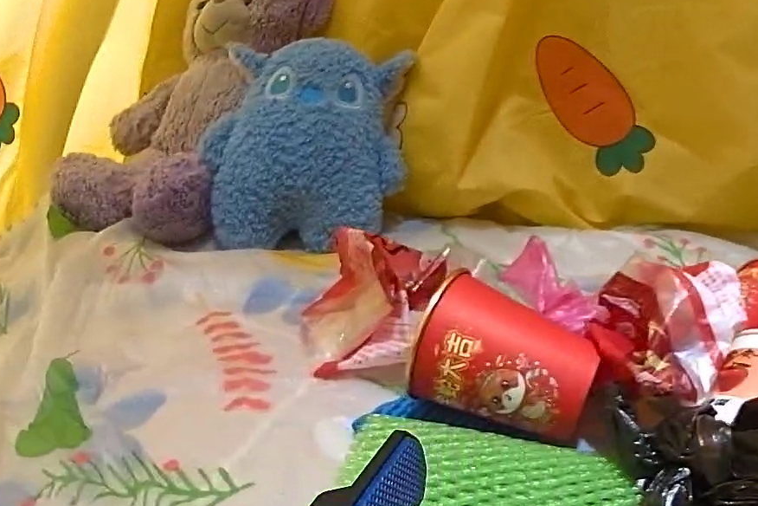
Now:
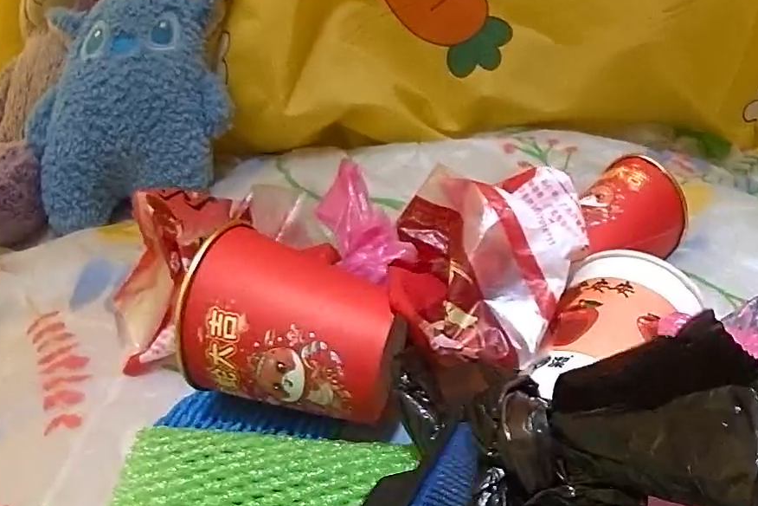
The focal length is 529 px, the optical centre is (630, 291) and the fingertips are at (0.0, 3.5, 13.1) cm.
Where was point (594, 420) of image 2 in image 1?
out of view
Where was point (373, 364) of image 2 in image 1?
[582, 390]
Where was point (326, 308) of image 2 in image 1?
[542, 345]
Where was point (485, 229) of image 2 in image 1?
[678, 301]
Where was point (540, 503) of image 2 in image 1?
[717, 493]
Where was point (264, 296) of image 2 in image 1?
[492, 329]
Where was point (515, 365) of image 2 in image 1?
[694, 399]
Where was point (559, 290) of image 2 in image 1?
[726, 351]
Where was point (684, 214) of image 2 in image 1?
out of view
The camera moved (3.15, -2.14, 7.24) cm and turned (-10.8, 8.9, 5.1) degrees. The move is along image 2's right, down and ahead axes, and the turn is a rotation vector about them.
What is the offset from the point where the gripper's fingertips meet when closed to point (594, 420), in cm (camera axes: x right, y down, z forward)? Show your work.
Same point in image 1: out of view, so can't triangulate
Estimated depth ≈ 12.2 cm
Right of the camera = (x - centre x) * depth / focal length = (594 - 630) * 12.2 / 529 = -0.8 cm
Down from the camera = (y - centre y) * depth / focal length = (420 - 291) * 12.2 / 529 = 3.0 cm
Offset = (right, down, depth) - fingertips = (-0.8, 3.0, 12.2) - (0.0, 3.5, 13.1) = (-0.8, -0.5, -0.9) cm
Between the fingers? yes
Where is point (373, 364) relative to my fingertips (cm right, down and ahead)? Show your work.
Same point in image 1: (582, 390)
Lens distortion: too large to triangulate
Estimated depth ≈ 16.5 cm
Right of the camera ≈ -8.8 cm
Down from the camera ≈ 2.5 cm
Offset = (right, down, depth) - fingertips = (-8.8, 2.5, 16.5) - (0.0, 3.5, 13.1) = (-8.8, -1.0, 3.4) cm
Between the fingers? no
